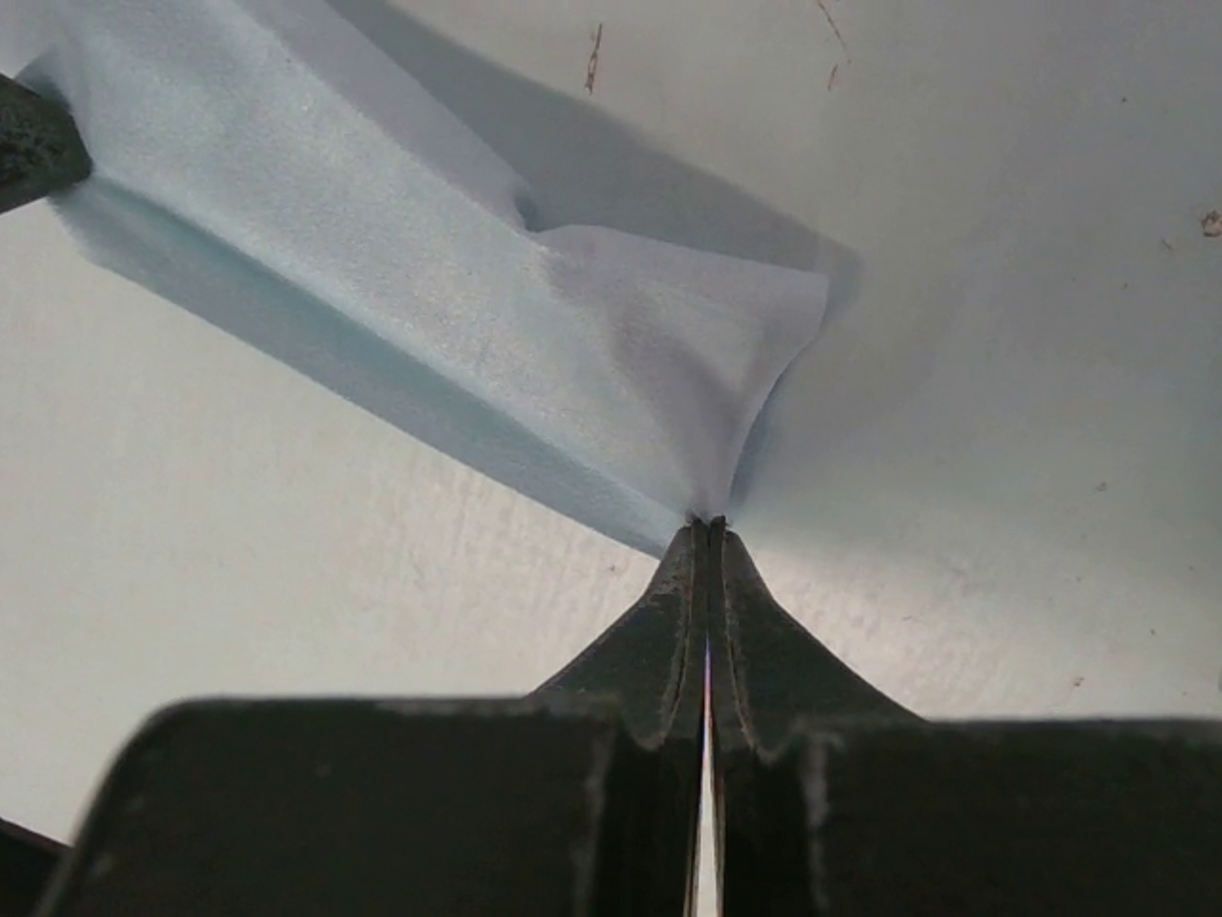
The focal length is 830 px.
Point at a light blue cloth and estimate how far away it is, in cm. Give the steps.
Position in the image: (571, 352)
Edges: (55, 47), (750, 428)
Span in the image = √((750 - 55)² + (428 - 47)²) = 793 px
True span ≈ 13.5 cm
Depth = focal length · true span / span in the image = 830 · 13.5 / 793 = 14.1 cm
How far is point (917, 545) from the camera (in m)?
0.157
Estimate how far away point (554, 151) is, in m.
0.144
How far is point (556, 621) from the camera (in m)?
0.176
